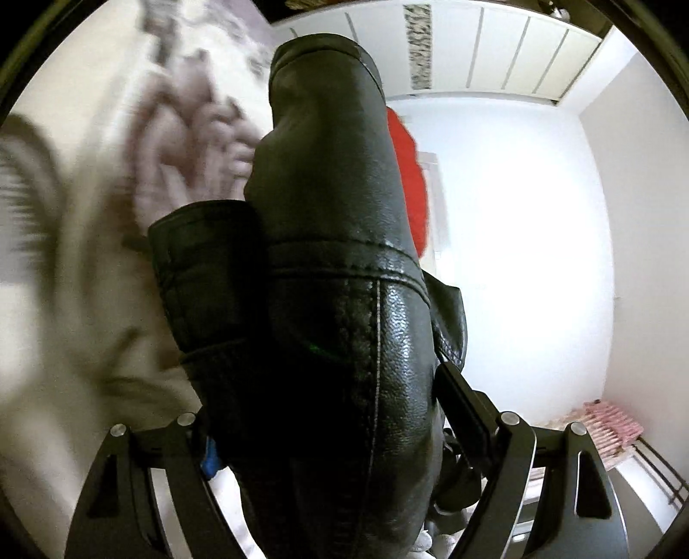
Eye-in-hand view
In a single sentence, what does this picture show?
A wide-angle close-up of a black, leather-like garment between the jaws of a gripper in a white-walled room.

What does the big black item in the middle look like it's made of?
Leather or imitation leather

Which is closest to the camera between the surface at 527,265 and the surface at 188,135?
The surface at 188,135.

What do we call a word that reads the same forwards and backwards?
It's called a palindrome, and "level" is one example.

Let me know the depth of the black leather jacket seen at 336,266.
Around 0.08 m.

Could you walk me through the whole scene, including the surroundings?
A gripper's dark jaws reach in from the bottom edge, with a bulky black item with stitched seams filling the middle of the view. Behind it are blurry pale, patterned fabric and a bit of something bright red. Farther back there are plain white walls, white panelling along the top and something pink on the right.

